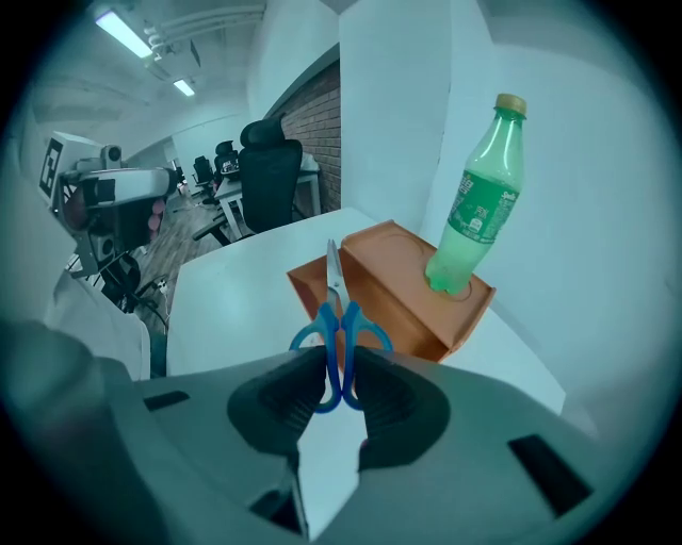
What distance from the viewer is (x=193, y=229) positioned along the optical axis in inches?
84.62

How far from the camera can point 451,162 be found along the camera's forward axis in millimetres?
253

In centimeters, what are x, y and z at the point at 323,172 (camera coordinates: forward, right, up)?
(110.9, -12.8, 72.9)

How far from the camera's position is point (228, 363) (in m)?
0.202

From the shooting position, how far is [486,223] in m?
0.118

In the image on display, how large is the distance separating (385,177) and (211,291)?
515 mm

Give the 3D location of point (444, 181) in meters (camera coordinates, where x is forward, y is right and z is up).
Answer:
(0.282, 0.222, 0.186)

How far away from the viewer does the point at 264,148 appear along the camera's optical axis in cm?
68.3

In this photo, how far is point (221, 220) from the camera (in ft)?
2.737

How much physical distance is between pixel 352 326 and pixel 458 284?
0.163 metres

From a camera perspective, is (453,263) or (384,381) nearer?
(384,381)

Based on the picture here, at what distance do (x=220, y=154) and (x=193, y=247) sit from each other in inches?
50.89

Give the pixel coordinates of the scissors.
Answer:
(337, 318)

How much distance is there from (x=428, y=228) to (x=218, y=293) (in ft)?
1.634

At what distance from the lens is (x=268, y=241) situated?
42.4 centimetres

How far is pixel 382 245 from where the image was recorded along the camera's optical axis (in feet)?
0.935

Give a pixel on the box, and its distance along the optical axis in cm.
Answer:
(401,282), 22.5 cm

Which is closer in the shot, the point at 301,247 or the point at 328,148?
the point at 301,247

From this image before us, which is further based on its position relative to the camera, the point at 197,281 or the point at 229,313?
the point at 197,281
